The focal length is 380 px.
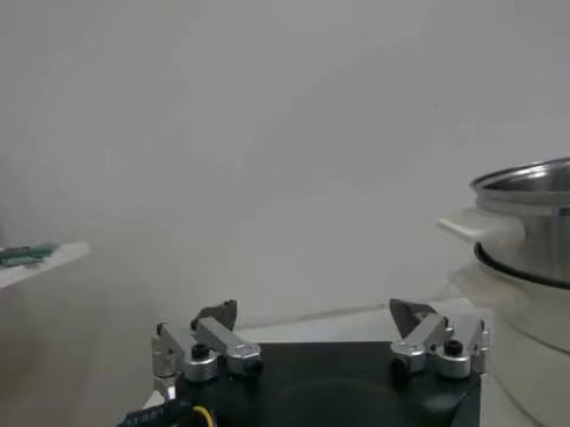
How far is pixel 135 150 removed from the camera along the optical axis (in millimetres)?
655

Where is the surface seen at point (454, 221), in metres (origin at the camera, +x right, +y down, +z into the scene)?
(0.160, 0.007, 0.354)

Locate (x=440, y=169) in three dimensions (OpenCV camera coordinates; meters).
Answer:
(0.257, -0.072, 0.622)

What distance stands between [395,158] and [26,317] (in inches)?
28.69

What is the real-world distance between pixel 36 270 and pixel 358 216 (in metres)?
0.465

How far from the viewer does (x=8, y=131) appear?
2.184ft

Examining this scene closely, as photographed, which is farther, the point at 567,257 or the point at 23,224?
the point at 23,224

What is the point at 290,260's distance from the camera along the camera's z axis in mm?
665

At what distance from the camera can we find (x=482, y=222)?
1.062 ft

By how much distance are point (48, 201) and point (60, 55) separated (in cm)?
24.9

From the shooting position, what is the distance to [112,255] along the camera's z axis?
2.253 feet

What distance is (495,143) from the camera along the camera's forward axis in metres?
0.608

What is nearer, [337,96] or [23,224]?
[337,96]

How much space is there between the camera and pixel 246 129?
0.636m

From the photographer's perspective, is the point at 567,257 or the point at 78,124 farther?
the point at 78,124

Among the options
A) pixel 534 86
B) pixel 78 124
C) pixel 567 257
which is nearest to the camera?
pixel 567 257

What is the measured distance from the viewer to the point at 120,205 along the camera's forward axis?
0.672 meters

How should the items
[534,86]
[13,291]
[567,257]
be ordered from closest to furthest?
1. [567,257]
2. [534,86]
3. [13,291]

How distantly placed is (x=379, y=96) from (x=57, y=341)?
0.729 metres

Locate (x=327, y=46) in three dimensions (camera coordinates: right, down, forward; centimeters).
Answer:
(6.9, -26.5, 60.7)

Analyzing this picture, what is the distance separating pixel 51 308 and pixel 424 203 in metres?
0.696

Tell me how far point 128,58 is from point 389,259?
55.0 centimetres

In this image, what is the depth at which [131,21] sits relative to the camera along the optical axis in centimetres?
62.4
